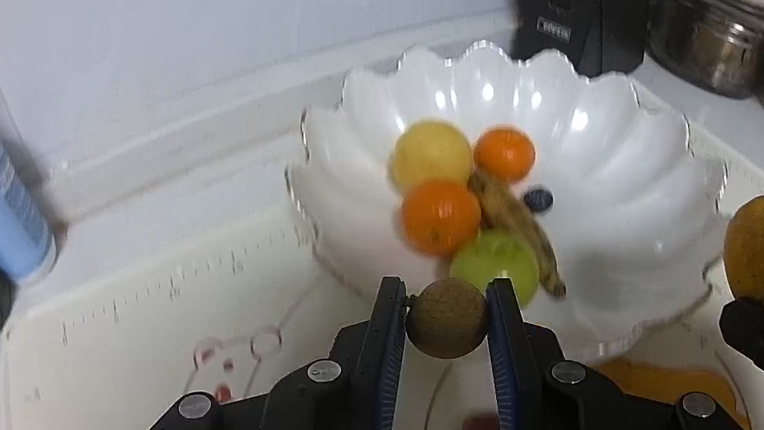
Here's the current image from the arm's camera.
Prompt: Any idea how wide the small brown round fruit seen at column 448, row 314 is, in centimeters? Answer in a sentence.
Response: The true width of the small brown round fruit seen at column 448, row 314 is 2.2 centimeters.

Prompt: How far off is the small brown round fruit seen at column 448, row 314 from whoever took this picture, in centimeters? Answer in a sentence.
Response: In camera coordinates, the small brown round fruit seen at column 448, row 314 has a depth of 10.6 centimeters.

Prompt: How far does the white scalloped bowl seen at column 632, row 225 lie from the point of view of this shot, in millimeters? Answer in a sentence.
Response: From the viewpoint of this photo, the white scalloped bowl seen at column 632, row 225 is 295 millimeters away.

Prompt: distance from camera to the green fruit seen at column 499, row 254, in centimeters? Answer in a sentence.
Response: Along the camera's viewing axis, the green fruit seen at column 499, row 254 is 21.9 centimeters out.

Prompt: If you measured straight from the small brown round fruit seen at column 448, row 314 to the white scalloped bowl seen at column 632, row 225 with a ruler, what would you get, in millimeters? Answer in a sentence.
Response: The real-world distance between the small brown round fruit seen at column 448, row 314 and the white scalloped bowl seen at column 632, row 225 is approximately 233 millimeters.

